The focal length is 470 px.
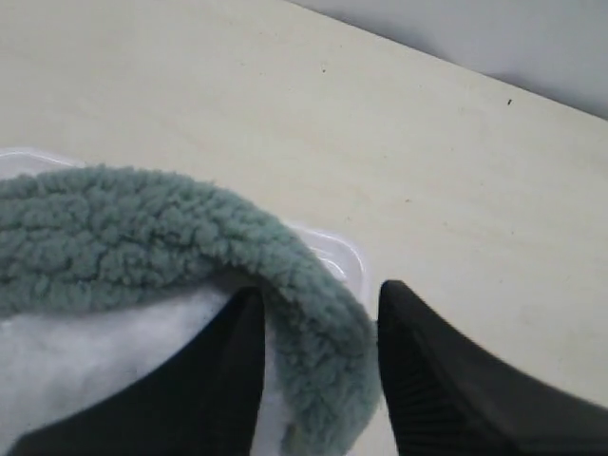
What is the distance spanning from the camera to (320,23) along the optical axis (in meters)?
0.428

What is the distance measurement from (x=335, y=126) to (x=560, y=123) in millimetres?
243

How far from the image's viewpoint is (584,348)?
0.369 m

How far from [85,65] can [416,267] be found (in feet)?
0.934

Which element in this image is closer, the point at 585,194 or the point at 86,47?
the point at 86,47

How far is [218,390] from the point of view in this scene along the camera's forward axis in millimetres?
71

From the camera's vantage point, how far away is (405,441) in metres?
0.097

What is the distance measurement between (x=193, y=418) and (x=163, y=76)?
333 mm

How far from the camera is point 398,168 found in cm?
38.6

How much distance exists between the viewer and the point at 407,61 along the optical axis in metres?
0.440

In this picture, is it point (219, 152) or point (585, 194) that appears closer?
point (219, 152)

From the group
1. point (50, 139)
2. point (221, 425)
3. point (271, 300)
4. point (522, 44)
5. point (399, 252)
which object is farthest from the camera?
point (522, 44)

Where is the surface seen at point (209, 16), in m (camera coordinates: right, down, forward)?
(-0.078, -0.160, 0.391)

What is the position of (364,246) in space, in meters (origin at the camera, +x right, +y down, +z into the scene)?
(0.046, 0.028, 0.349)

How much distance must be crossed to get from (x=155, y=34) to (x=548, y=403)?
0.376 metres

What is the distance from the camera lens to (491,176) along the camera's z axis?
1.356 ft

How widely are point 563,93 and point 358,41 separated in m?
0.222

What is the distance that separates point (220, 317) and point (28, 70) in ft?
1.015

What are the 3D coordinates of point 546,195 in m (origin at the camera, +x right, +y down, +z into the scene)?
(0.218, -0.012, 0.423)

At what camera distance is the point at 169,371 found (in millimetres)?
77

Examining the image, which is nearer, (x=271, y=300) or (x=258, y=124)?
(x=271, y=300)

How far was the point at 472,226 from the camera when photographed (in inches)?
15.16

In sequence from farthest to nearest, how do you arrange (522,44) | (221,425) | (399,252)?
1. (522,44)
2. (399,252)
3. (221,425)
